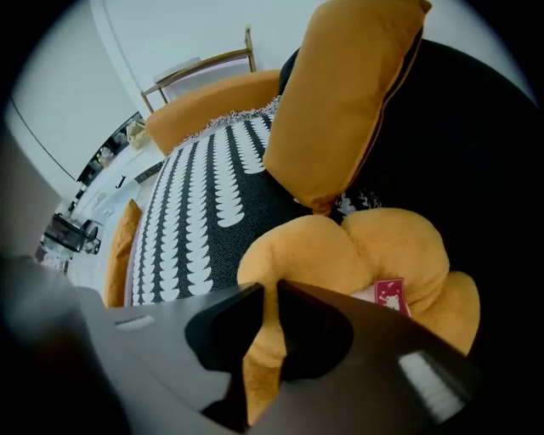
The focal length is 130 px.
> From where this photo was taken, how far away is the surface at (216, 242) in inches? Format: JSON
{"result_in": 7.2}
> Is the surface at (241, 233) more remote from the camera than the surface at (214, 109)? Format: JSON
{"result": false}
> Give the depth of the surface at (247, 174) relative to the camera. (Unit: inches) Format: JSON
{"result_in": 9.8}
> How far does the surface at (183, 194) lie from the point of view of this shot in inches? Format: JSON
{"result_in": 10.1}
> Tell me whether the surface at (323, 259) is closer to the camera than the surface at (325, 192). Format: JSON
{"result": true}
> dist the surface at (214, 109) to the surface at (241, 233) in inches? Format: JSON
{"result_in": 17.8}
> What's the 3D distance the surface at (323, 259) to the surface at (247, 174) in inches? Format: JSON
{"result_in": 8.2}
